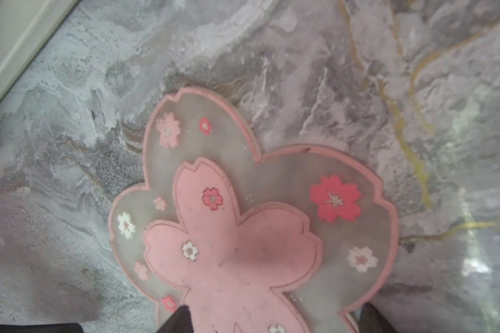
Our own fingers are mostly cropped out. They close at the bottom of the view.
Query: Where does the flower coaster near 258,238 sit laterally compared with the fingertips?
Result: Estimate: 0.5 centimeters to the left.
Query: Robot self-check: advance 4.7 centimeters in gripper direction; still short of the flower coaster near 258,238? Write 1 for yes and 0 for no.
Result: 0
